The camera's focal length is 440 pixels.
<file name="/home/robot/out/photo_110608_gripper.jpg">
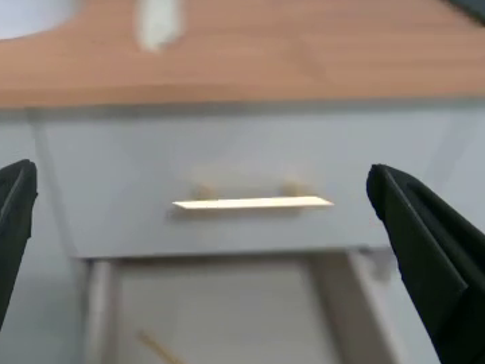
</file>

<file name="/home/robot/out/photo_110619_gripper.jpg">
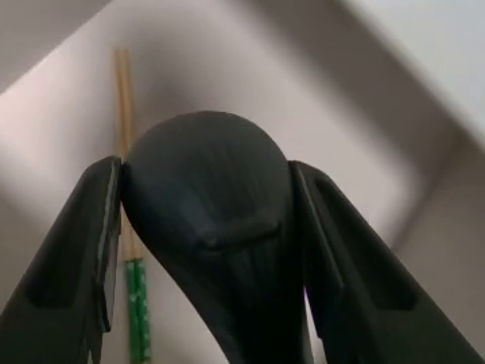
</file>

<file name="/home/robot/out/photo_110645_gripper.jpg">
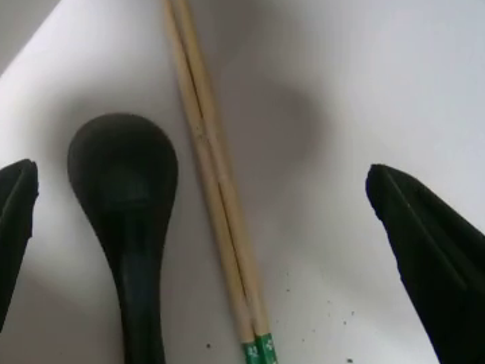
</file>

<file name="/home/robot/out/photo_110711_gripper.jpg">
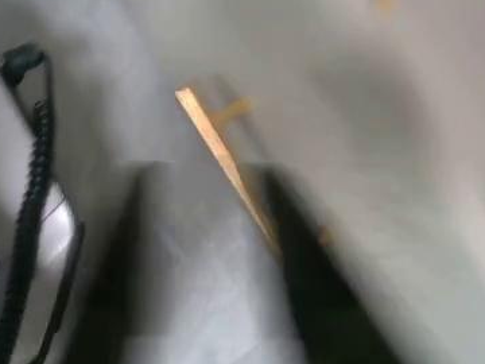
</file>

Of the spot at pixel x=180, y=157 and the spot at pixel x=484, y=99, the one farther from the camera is the spot at pixel x=180, y=157.
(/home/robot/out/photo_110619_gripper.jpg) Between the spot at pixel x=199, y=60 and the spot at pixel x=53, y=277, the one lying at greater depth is the spot at pixel x=199, y=60.
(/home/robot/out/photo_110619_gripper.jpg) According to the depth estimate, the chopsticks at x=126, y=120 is 31.3 centimetres from the camera.
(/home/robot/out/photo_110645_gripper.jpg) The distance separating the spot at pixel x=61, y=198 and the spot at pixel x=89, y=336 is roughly 6.2 centimetres.
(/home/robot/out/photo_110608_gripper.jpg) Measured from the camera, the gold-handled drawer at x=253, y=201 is 44.4 centimetres away.
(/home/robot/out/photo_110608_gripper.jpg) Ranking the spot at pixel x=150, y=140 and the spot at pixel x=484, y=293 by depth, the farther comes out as the spot at pixel x=150, y=140.
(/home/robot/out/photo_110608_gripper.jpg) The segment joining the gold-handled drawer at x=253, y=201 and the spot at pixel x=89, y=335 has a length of 23.7 centimetres.
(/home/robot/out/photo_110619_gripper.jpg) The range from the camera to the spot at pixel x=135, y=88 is 32.2 centimetres.
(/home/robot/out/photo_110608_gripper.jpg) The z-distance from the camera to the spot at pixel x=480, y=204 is 53.9 centimetres.
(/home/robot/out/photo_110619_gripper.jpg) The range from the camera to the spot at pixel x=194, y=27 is 34.4 centimetres.
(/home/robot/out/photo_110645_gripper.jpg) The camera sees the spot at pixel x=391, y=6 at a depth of 23.0 centimetres.
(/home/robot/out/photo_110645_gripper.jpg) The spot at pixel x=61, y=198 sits 18.2 centimetres from the camera.
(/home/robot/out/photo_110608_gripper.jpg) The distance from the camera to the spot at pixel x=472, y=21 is 48.6 centimetres.
